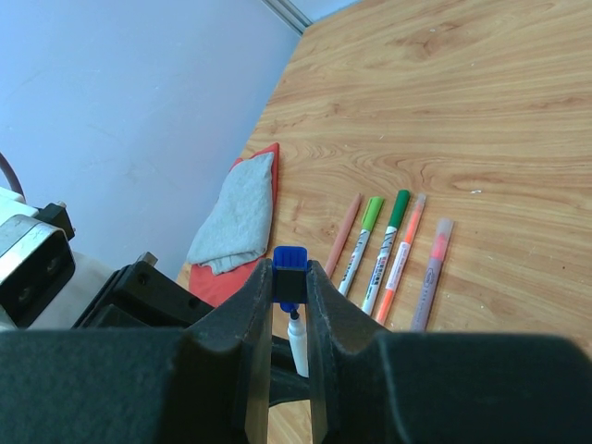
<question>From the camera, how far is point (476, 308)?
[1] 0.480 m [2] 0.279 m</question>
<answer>2</answer>
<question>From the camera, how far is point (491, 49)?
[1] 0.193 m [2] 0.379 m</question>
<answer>2</answer>
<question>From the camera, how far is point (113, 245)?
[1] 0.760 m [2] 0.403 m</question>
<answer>1</answer>
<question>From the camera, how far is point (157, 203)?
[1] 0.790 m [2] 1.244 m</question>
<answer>1</answer>
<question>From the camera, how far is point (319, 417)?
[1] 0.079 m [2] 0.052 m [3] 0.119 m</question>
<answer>1</answer>
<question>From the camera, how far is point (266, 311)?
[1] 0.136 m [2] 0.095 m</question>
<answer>2</answer>
